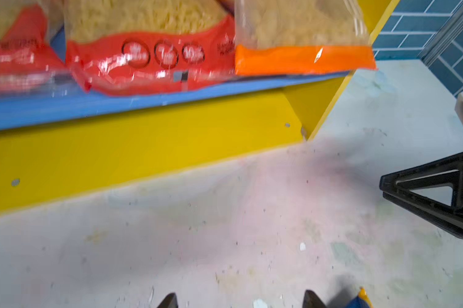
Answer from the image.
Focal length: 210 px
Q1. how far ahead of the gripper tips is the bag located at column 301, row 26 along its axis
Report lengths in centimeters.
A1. About 20.0 centimeters.

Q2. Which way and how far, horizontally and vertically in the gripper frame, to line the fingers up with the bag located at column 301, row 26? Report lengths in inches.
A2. Move the gripper 2.7 inches to the right and 5.0 inches up.

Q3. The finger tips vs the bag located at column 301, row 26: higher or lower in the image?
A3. The finger tips are lower in the image.

